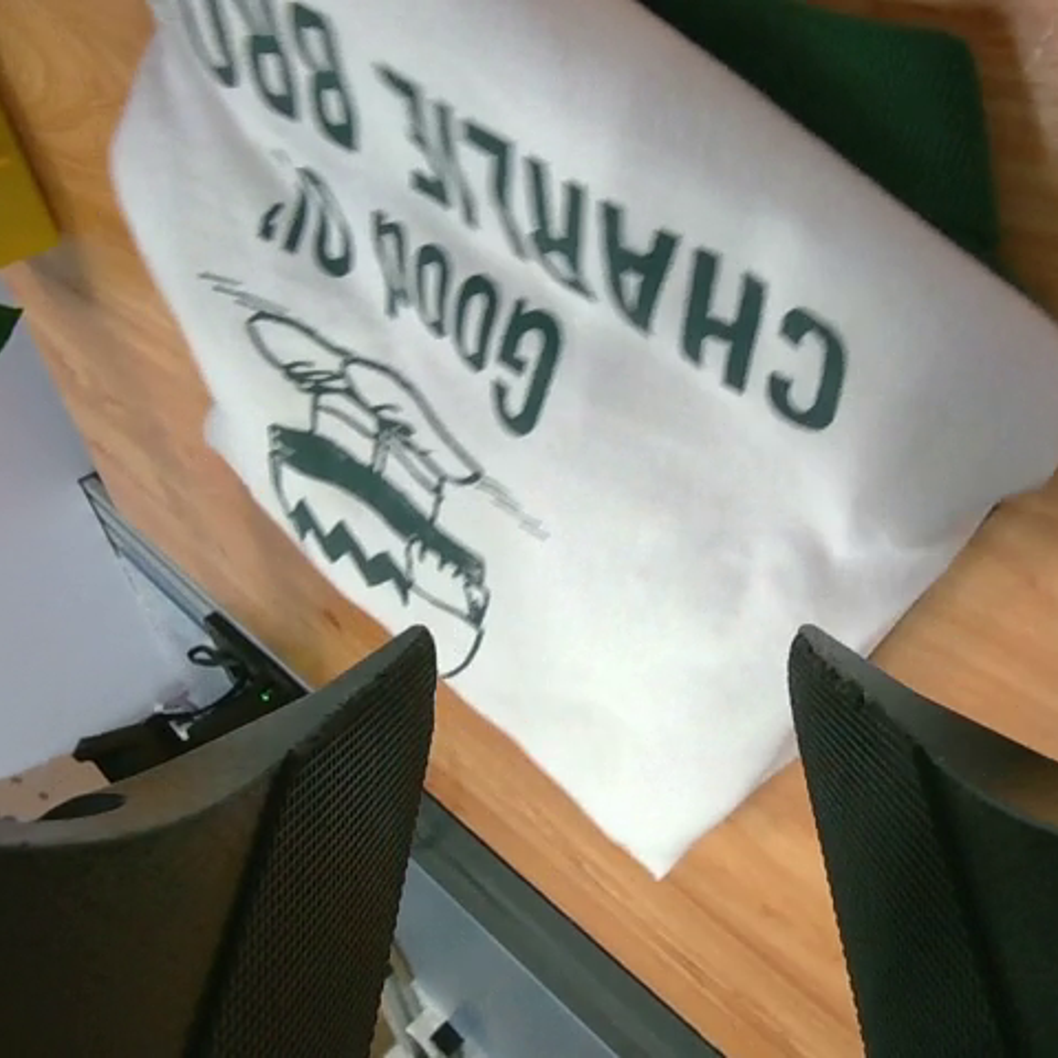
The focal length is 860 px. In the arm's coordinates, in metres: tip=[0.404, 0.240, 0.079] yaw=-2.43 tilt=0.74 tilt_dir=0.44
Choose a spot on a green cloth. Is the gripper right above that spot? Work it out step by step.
Green cloth: at (887, 93)
Spot straight below the gripper: (748, 530)
Offset right in the image ≈ 0.010 m
Offset up in the image ≈ 0.082 m
Image right, in the arm's axes = (cos(yaw), sin(yaw)) = (cos(-2.43), sin(-2.43)) = (-0.757, -0.653)
Image up, in the arm's axes = (-sin(yaw), cos(yaw)) = (0.653, -0.757)
Move = offset right · image right + offset up · image up = 0.010 · (-0.757, -0.653) + 0.082 · (0.653, -0.757) = (0.046, -0.069) m
Goal = tip + move = (0.404, 0.240) + (0.046, -0.069) = (0.450, 0.171) m
Length of the move = √(0.046² + (-0.069)²) = 0.083 m
Lined up (within 0.02 m)? 0.083 ≥ 0.02, so no
